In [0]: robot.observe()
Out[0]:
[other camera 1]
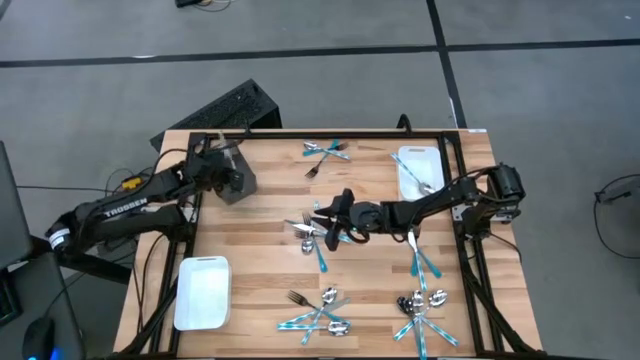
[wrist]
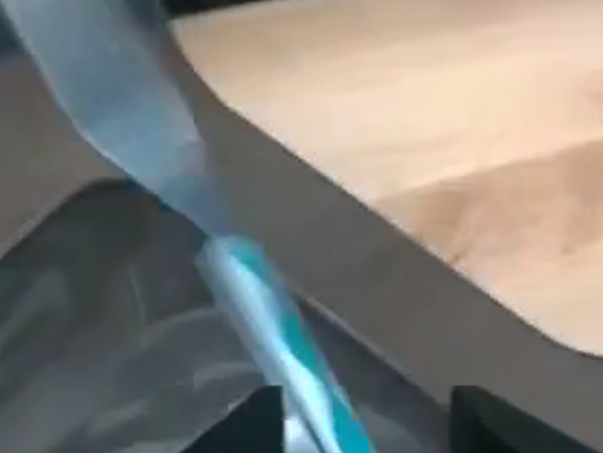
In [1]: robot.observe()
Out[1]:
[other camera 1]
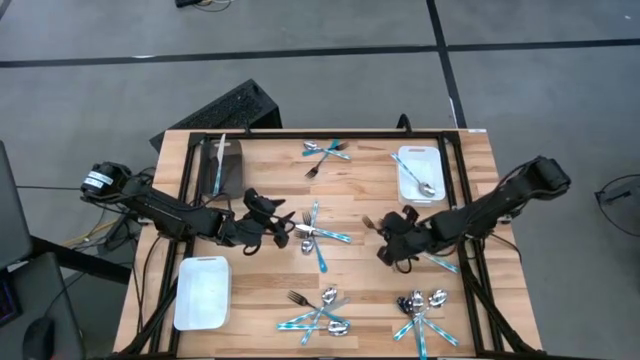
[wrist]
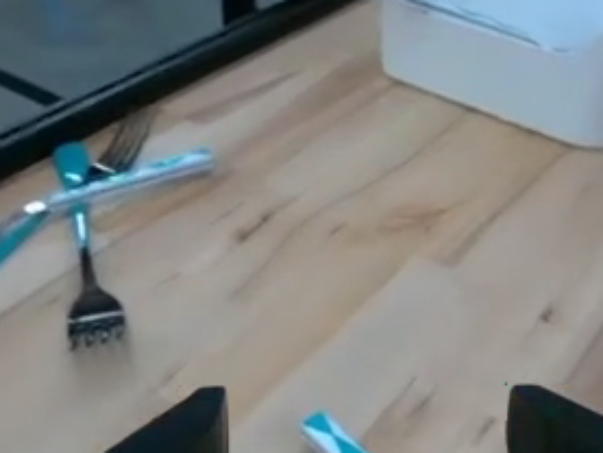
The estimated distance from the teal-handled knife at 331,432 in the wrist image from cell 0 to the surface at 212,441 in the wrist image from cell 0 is 2.5 inches.
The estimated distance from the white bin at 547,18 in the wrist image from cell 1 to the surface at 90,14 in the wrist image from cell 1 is 105.8 inches.
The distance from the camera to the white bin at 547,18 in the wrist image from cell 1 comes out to 21.2 inches.
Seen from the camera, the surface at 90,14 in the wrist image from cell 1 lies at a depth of 115.1 inches.
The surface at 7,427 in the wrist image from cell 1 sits 11.1 inches from the camera.
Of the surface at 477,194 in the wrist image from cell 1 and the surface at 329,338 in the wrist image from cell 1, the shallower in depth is the surface at 329,338 in the wrist image from cell 1.
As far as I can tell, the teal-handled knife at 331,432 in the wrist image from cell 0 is 5.6 inches from the camera.
